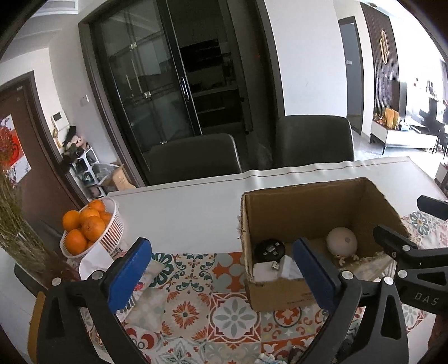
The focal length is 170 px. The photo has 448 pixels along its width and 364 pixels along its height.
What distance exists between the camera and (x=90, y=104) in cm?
112.2

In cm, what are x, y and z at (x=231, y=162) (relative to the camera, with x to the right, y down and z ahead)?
(3.4, -9.9, 60.3)

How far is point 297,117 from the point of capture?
0.642 metres

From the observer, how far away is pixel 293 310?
22.5 cm

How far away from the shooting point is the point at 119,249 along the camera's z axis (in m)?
0.330

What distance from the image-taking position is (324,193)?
246 millimetres

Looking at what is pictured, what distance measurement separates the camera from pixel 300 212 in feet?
0.896

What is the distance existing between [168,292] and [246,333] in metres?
0.178

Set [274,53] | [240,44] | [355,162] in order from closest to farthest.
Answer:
[355,162] < [274,53] < [240,44]

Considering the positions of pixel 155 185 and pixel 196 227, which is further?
pixel 155 185

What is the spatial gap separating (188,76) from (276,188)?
3210 millimetres

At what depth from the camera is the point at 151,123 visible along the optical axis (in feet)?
4.591

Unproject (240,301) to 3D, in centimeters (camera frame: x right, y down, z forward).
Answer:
(3.3, 20.1, 26.3)

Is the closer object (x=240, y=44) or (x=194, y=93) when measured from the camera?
(x=240, y=44)

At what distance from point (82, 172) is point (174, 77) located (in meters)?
1.331

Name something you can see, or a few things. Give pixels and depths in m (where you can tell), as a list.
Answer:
- patterned mat (196, 305): 0.270 m
- white cube (264, 271): 0.262 m
- open cardboard box (313, 196): 0.252 m
- white slotted holder (288, 267)

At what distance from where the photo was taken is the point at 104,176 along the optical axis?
4.686 feet

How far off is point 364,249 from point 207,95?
10.479ft
